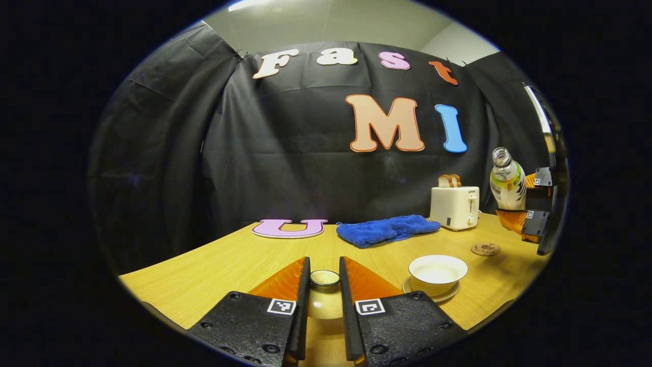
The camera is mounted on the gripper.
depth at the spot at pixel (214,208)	69.4 centimetres
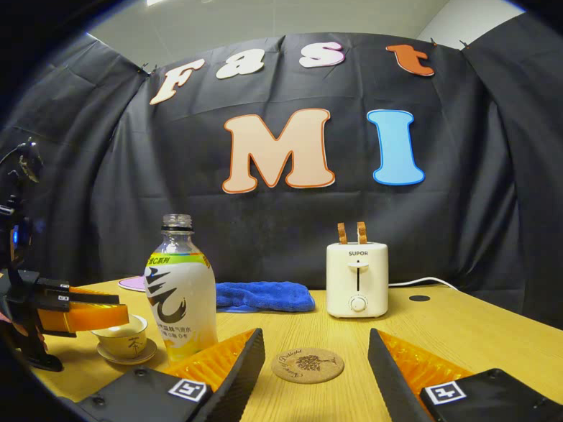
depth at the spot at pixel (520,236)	49.7 centimetres
